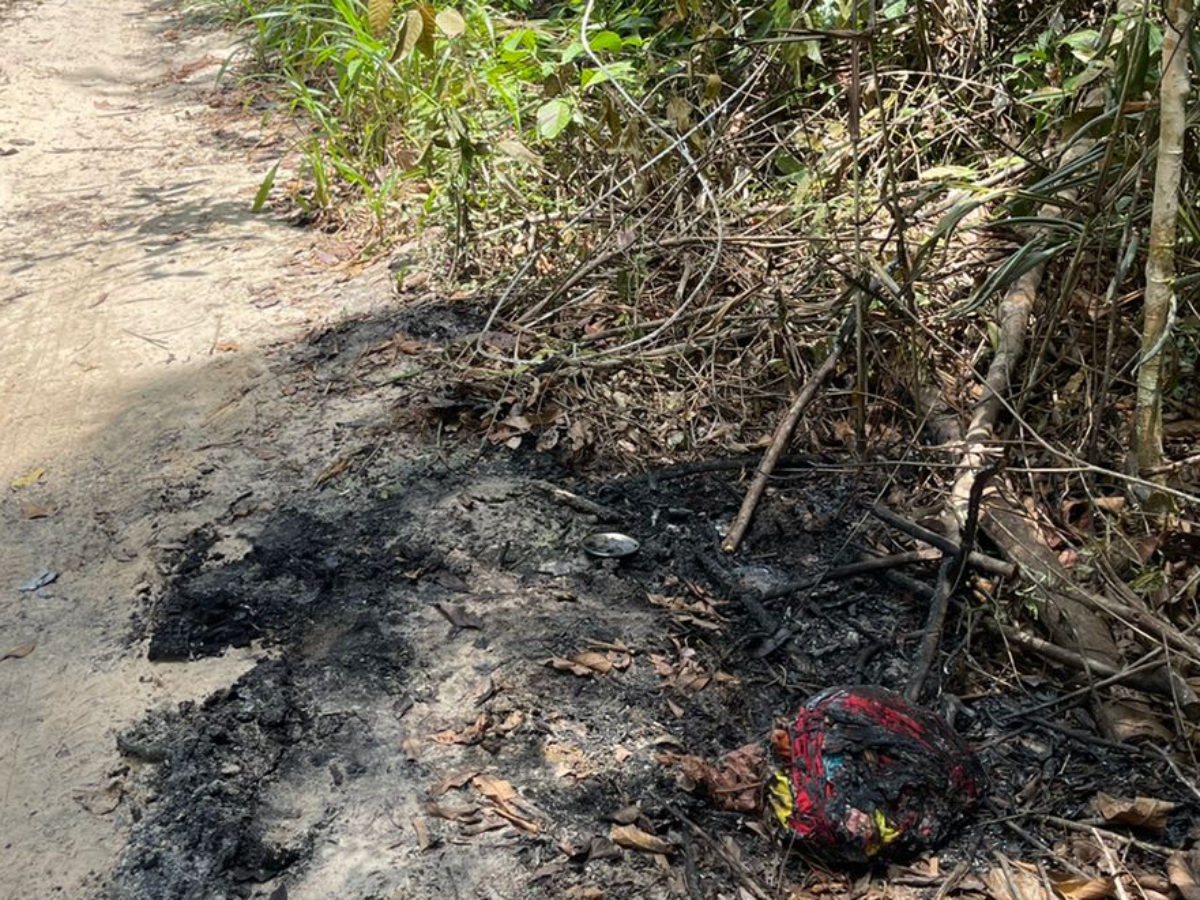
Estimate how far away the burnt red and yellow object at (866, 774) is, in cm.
198.4
